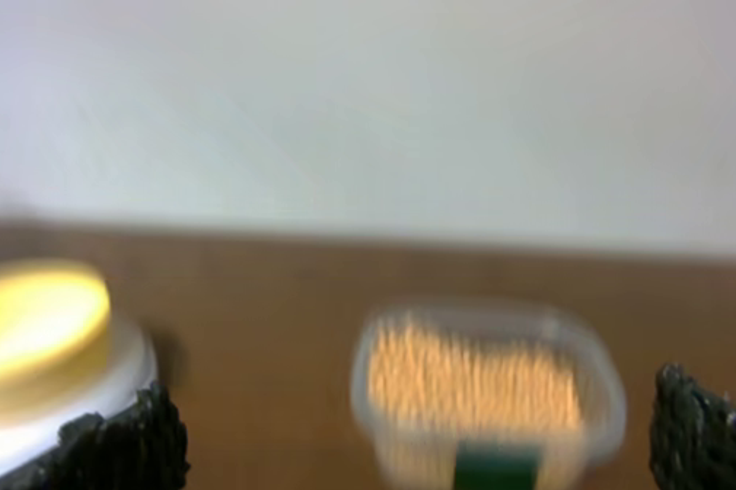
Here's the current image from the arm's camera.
- How far laterally do the gripper fingers have to travel to be aligned with the tub @ x=486, y=393?
A: 50 mm right B: 50 mm left
- A
- Could you estimate how far the tub @ x=486, y=393 is from the camera?
A: 606 mm B: 211 mm C: 300 mm D: 427 mm
- C
- Depth estimate for the bowl @ x=24, y=321, please.
A: 334 mm B: 473 mm
- A
